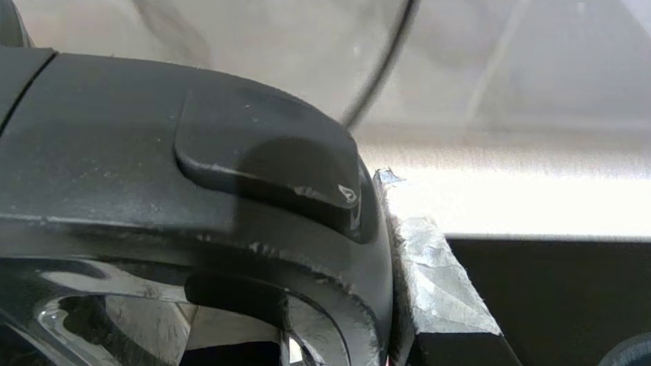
Q: The spot at pixel (362, 353) and the spot at pixel (96, 7): which one is nearer to the camera?
(1) the spot at pixel (362, 353)
(2) the spot at pixel (96, 7)
A: 1
Q: Which of the spot at pixel (591, 75) and the spot at pixel (289, 23) is at the greater distance from the camera?
(1) the spot at pixel (289, 23)
(2) the spot at pixel (591, 75)
A: 2
Q: Estimate depth: the spot at pixel (420, 319).
(1) 0.08 m
(2) 0.13 m
A: 1
Q: How far is the spot at pixel (503, 92) from where the picture was taken?
(1) 0.35 m
(2) 0.66 m
(3) 1.25 m
A: 1
Q: What's the range from the camera to the spot at pixel (564, 207)?
(1) 0.42 m
(2) 0.84 m
A: 1
Q: I'd like to know the distance between the spot at pixel (289, 23) and the spot at pixel (96, 7).
(1) 0.53 m
(2) 0.25 m
(3) 0.12 m
A: 3
Q: Give an estimate of the distance between the spot at pixel (503, 92) and the spot at pixel (362, 353).
(1) 0.31 m
(2) 0.58 m
A: 1
